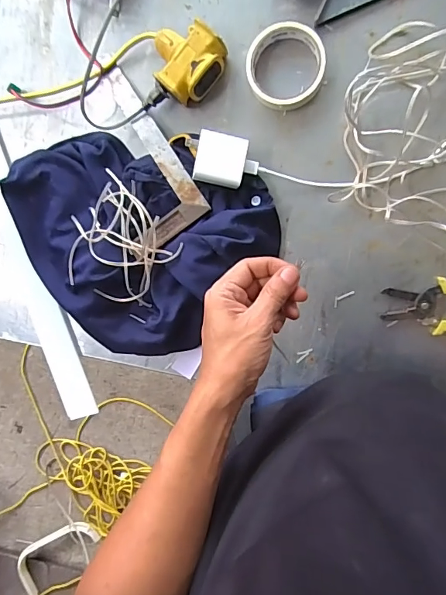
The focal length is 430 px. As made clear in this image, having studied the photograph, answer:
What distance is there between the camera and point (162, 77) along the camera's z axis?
0.519 metres

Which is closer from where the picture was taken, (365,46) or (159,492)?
(159,492)

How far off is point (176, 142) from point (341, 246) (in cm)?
24.1

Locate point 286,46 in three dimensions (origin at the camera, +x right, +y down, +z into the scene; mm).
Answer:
(76, -298, 516)

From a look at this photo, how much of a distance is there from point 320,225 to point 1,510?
1.727 metres

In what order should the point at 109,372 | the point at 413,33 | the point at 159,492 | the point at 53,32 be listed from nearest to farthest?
the point at 159,492 → the point at 413,33 → the point at 53,32 → the point at 109,372

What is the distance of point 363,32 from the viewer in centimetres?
51.5

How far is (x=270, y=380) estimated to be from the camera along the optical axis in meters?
0.572

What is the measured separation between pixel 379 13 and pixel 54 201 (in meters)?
0.463

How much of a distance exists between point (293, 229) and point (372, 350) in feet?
0.594

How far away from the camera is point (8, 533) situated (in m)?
1.668

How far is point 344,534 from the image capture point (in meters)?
0.244

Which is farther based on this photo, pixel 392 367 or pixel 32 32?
pixel 32 32

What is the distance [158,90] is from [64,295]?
291 mm

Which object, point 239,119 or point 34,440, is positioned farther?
point 34,440

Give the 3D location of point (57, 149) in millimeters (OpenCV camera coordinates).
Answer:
(-220, -196, 576)

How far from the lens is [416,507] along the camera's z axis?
26.3cm

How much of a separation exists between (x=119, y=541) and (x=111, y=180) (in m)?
0.410

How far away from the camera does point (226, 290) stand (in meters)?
0.382

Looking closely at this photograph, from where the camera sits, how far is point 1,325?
0.651m

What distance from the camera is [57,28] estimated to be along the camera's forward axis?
22.98 inches

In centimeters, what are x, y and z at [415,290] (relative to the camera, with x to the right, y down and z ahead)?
(23.2, -0.9, 52.1)

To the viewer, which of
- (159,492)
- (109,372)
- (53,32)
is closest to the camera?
(159,492)
